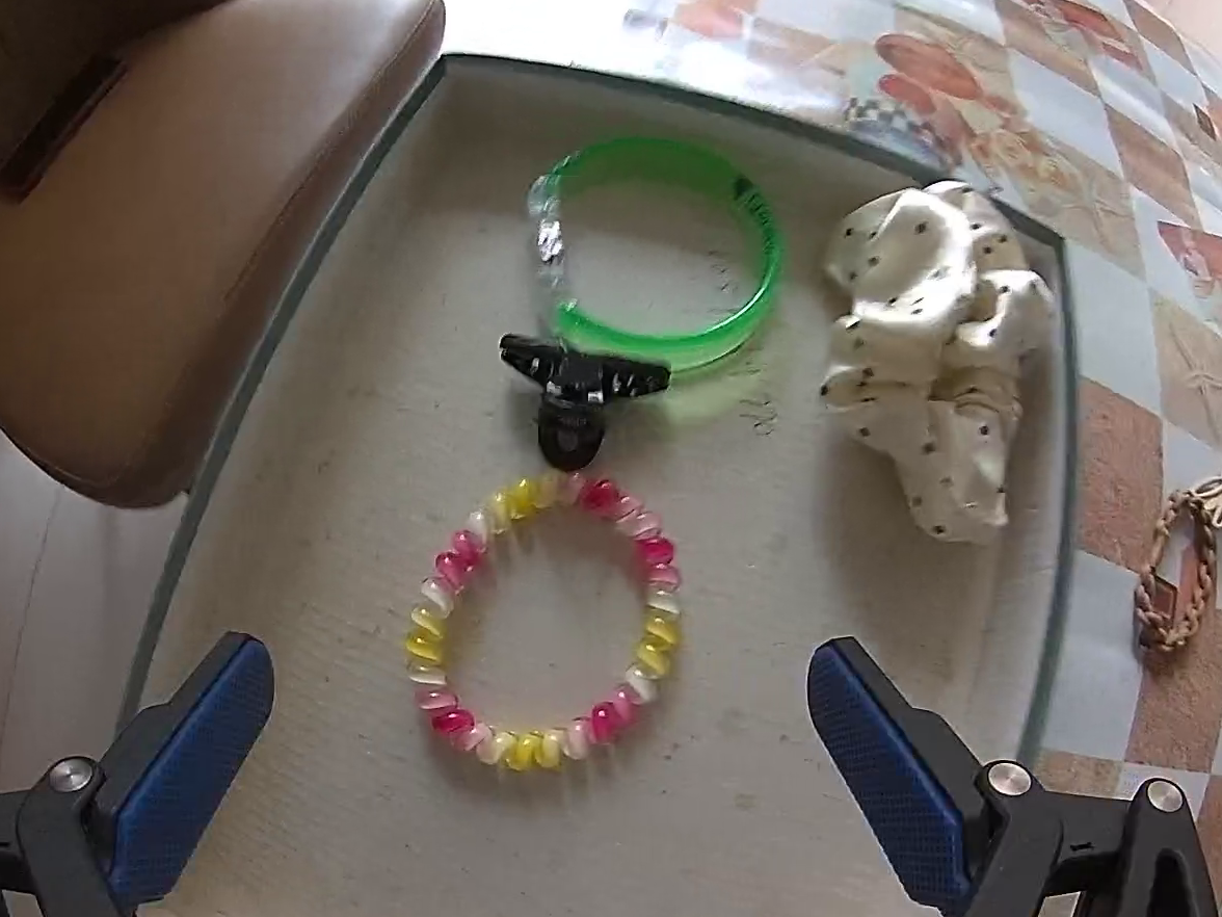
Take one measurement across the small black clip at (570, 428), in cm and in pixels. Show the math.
Physical span: about 3.0 cm
Opposite edges: (562, 470), (586, 354)
Span in pixels = sqrt((586 - 562)^2 + (470 - 354)^2) = 118 px
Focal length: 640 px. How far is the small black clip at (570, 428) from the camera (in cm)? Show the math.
Distance = focal length * physical span / span in pixels = 640 * 3.0 / 118 = 16.3 cm
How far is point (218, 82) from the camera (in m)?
0.408
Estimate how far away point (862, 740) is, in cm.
8.3
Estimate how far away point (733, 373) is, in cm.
16.8
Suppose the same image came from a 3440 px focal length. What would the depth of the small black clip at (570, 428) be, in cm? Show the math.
Distance = focal length * physical span / span in pixels = 3440 * 3.0 / 118 = 87.5 cm
